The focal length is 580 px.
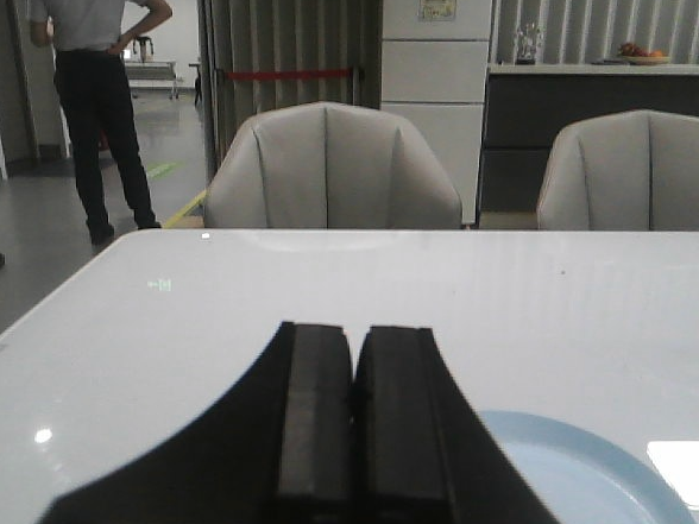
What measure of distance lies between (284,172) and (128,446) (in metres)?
0.772

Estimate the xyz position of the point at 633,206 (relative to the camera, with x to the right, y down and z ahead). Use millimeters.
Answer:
(521, -103, 1067)

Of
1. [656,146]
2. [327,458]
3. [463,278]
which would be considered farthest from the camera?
[656,146]

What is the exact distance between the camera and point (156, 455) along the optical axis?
0.074 metres

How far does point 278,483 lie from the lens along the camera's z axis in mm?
74

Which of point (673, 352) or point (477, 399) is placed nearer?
point (477, 399)

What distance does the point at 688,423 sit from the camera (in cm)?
45.1

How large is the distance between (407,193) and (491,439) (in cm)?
105.2

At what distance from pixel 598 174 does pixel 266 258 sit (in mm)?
637

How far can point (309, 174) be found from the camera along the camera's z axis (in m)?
1.158

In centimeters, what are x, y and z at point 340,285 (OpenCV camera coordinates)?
(-1.1, 2.9, 71.8)

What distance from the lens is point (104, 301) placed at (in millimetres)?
676

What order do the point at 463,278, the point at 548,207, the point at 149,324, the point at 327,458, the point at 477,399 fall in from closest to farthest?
the point at 327,458 → the point at 477,399 → the point at 149,324 → the point at 463,278 → the point at 548,207

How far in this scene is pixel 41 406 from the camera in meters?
0.475

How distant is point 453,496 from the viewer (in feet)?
0.239

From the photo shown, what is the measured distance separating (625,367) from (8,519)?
1.599ft

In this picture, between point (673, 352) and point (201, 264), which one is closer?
point (673, 352)

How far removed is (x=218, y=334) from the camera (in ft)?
1.950

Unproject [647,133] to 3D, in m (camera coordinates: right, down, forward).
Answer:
(0.558, -0.241, 1.083)

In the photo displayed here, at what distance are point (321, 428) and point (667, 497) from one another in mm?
376

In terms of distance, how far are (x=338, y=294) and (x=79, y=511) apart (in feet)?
2.070

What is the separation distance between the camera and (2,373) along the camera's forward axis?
1.724 ft
